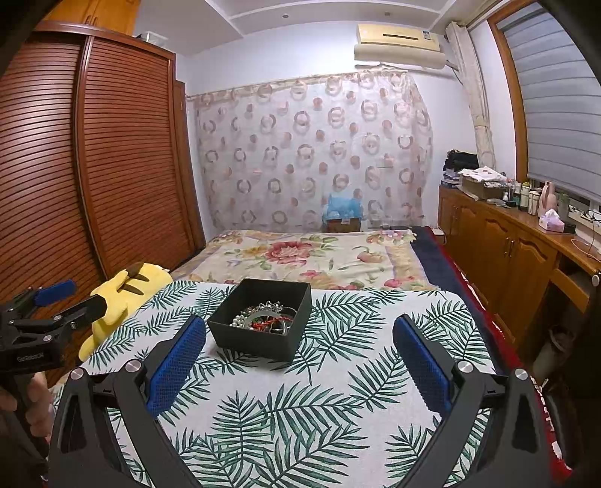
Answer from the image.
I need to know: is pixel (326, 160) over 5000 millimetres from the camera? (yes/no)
No
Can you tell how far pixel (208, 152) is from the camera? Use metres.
2.115
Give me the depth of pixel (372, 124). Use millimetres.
1811
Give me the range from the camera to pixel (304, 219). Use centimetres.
228.5
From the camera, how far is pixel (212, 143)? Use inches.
81.6
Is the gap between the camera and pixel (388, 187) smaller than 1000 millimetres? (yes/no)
No
